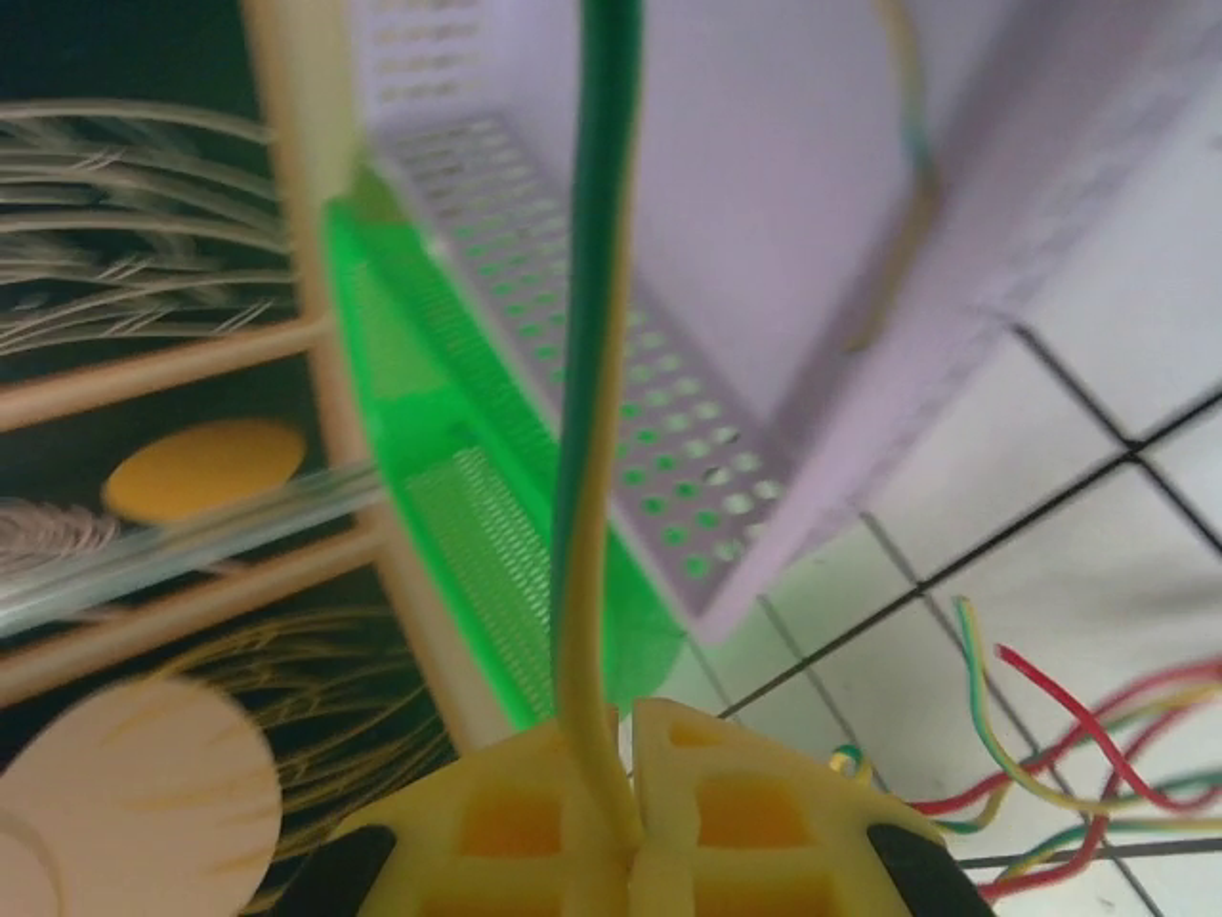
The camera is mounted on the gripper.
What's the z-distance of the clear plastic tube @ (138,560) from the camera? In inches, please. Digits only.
30.2

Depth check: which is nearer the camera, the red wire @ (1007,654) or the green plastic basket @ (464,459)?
red wire

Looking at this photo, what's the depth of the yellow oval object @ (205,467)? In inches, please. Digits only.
28.9

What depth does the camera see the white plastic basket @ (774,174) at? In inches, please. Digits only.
10.5

